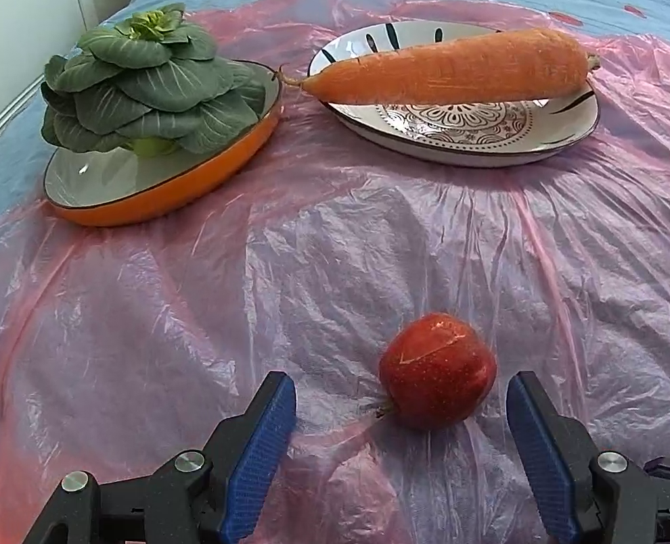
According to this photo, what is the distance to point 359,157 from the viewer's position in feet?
0.689

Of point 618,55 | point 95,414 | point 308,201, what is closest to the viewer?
point 95,414

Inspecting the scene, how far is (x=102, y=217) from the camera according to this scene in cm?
19.1

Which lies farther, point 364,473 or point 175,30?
point 175,30

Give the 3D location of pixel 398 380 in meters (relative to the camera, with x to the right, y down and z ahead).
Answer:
(0.018, 0.031, 0.116)

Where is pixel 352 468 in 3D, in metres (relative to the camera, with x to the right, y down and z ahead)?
(0.004, 0.059, 0.115)

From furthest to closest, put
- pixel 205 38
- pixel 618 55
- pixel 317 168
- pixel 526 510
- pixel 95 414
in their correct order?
pixel 618 55, pixel 205 38, pixel 317 168, pixel 95 414, pixel 526 510

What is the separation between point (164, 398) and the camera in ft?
0.416

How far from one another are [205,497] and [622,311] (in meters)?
0.156

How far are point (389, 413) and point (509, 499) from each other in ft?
0.157

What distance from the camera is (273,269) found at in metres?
0.158

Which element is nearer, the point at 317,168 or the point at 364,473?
the point at 364,473

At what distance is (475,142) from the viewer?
217 millimetres

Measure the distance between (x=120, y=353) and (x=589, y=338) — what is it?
0.176m

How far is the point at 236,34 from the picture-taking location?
306 mm

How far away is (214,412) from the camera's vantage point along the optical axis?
0.122 m

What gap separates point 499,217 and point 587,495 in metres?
0.134

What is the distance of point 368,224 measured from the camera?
0.173 m

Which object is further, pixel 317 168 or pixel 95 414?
pixel 317 168

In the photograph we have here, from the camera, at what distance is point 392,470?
11.5 cm

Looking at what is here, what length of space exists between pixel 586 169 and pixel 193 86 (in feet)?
0.735

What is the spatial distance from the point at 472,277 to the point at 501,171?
73mm

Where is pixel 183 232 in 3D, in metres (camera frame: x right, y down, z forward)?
(-0.074, -0.019, 0.191)
